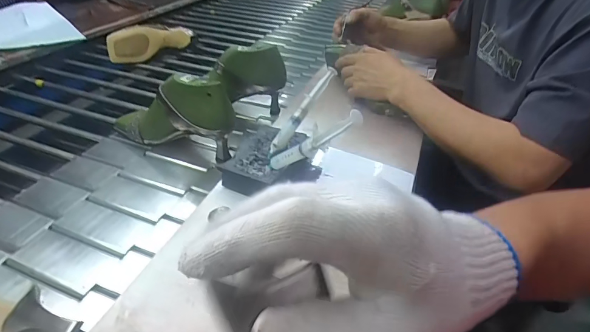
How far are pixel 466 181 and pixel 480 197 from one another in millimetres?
30

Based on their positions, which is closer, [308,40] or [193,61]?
[193,61]

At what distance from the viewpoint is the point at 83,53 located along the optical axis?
0.96 metres

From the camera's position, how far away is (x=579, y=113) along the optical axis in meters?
0.47

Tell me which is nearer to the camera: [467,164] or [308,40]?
[467,164]

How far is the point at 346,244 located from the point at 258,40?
46.26 inches

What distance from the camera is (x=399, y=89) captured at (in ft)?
2.03

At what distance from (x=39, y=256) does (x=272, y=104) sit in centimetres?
48.8

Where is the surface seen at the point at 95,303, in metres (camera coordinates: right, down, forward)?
(-0.225, 0.155, 0.411)

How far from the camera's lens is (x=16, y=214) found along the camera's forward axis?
1.670 ft

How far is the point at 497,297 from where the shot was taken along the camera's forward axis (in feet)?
0.66

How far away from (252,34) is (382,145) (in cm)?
81.5

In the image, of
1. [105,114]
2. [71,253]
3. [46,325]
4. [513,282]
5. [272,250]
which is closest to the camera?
[272,250]

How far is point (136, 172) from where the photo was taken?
59.9cm

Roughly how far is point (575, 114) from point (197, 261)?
52.9 cm

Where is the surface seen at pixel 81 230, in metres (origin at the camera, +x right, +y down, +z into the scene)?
(-0.289, 0.087, 0.492)

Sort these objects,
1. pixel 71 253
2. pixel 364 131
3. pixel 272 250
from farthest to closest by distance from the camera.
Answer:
pixel 364 131, pixel 71 253, pixel 272 250

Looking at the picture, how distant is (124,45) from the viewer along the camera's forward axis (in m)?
0.93

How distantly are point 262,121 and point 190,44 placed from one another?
1.457 ft

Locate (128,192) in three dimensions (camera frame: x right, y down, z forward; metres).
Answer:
(-0.255, 0.040, 0.556)

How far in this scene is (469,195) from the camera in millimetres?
539

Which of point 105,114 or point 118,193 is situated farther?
point 105,114

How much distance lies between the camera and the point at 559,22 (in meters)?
0.53
